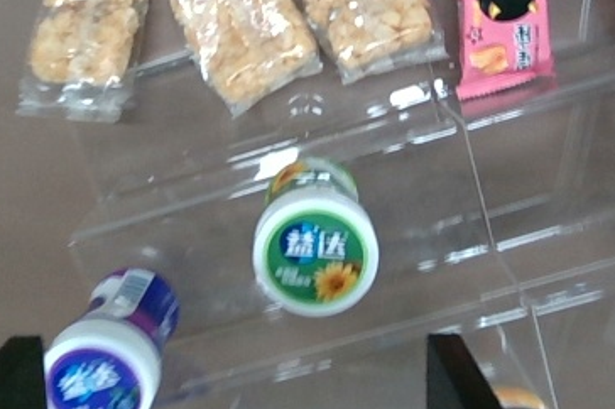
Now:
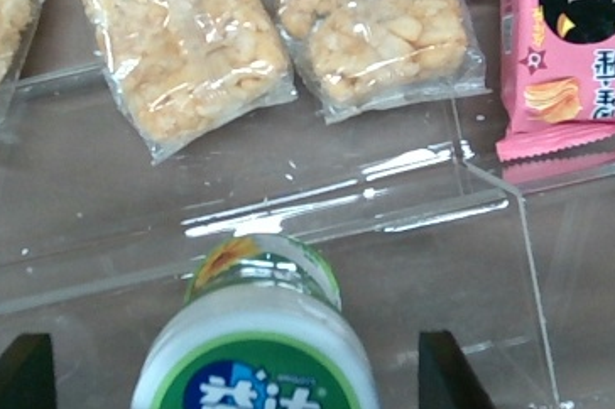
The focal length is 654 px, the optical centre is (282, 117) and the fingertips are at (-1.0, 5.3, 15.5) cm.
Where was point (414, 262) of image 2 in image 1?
[403, 170]
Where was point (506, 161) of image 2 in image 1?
[462, 99]
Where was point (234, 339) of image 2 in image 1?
[301, 213]
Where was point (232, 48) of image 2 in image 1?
[278, 39]
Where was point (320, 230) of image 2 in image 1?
[343, 153]
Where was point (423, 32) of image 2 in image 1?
[402, 20]
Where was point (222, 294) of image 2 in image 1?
[296, 193]
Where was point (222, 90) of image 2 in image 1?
[273, 67]
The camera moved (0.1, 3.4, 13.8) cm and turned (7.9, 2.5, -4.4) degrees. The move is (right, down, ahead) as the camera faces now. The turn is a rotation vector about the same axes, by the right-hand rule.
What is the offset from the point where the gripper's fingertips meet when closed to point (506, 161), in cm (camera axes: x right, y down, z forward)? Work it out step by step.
Match in image 1: (462, 99)
Lens distortion: small
Without the rotation = (462, 99) rotated by (-7.9, -2.5, 4.4) degrees = (430, 202)
Shift in x = 430 - 506 = -76 px
Pixels from centre = 430 - 282 = 148 px
Depth = (focal length * move right - pixels from centre * move ahead) / shift = (654 * 0.1 - 148 * 13.8) / (-76) = (65.4 - 2042.4) / (-76) = -1977 / (-76) = 26.0 cm
Right of the camera = (x - centre x) * depth / focal length = (506 - 282) * 26.0 / 654 = 8.9 cm
Down from the camera = (y - centre y) * depth / focal length = (161 - 117) * 26.0 / 654 = 1.7 cm
Offset = (right, down, depth) - fingertips = (8.9, 1.7, 26.0) - (-1.0, 5.3, 15.5) = (9.9, -3.6, 10.5) cm
Between the fingers? no
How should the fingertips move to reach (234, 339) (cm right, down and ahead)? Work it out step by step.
Match in image 1: (301, 213)
Lens distortion: small
Without the rotation = (301, 213) rotated by (-7.9, -2.5, 4.4) degrees = (261, 308)
Shift in y = 308 - 339 = -31 px
Pixels from centre = 308 - 117 = 191 px
Depth = (focal length * move down - pixels from centre * move ahead) / shift = (654 * 3.4 - 191 * 13.8) / (-31) = (2223.6 - 2635.8) / (-31) = -412.2 / (-31) = 13.3 cm
Right of the camera = (x - centre x) * depth / focal length = (234 - 282) * 13.3 / 654 = -1.0 cm
Down from the camera = (y - centre y) * depth / focal length = (339 - 117) * 13.3 / 654 = 4.5 cm
Offset = (right, down, depth) - fingertips = (-1.0, 4.5, 13.3) - (-1.0, 5.3, 15.5) = (0.0, -0.8, -2.2) cm
Between the fingers? yes
